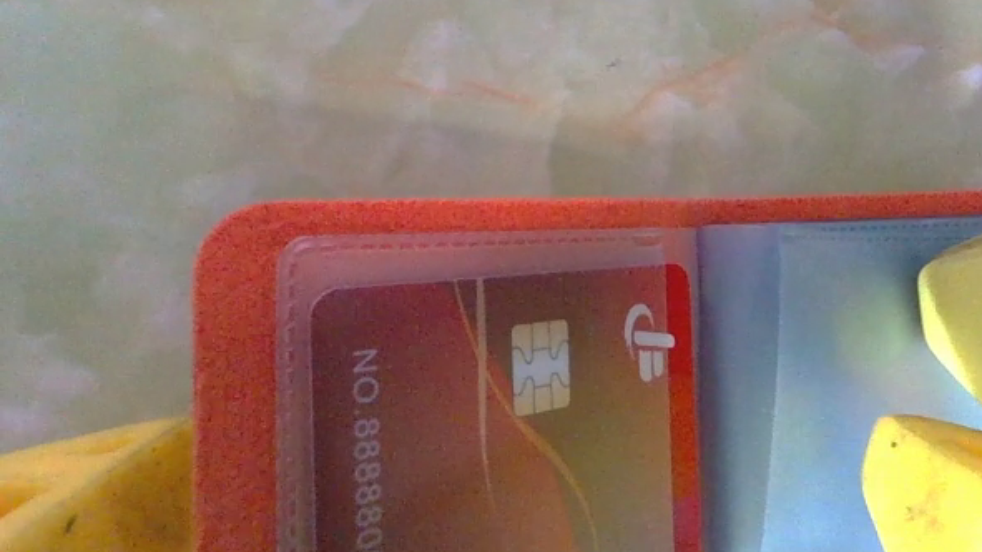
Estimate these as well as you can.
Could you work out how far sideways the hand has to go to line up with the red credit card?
0.4 cm left

